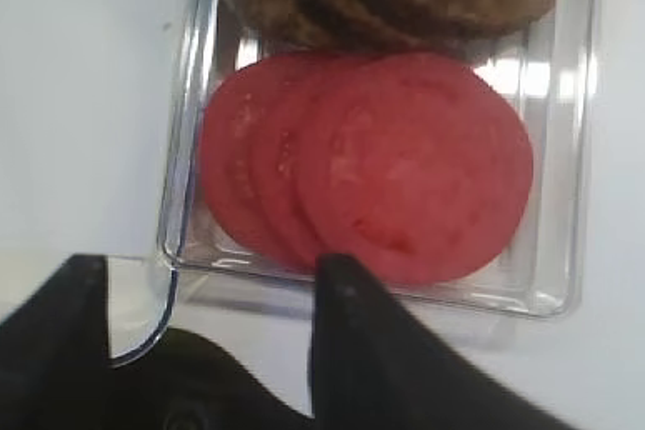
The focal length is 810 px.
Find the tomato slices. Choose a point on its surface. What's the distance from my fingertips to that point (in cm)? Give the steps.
Where the fingertips would meet: pixel (211, 372), depth: about 11.9 cm
Tomato slices: pixel (367, 165), depth: about 28.0 cm
Ahead = object depth - fingertip depth = 28.0 - 11.9 = 16.1 cm
Right of the fingertips: about 5.3 cm
Down from the fingertips: about -2.7 cm
Straight-line distance = sqrt(ahead^2 + right^2 + down^2) = sqrt(16.1^2 + 5.3^2 + (-2.7)^2) = 17.2 cm
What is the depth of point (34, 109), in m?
0.348
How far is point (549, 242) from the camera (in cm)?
29.3
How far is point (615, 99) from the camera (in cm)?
29.6
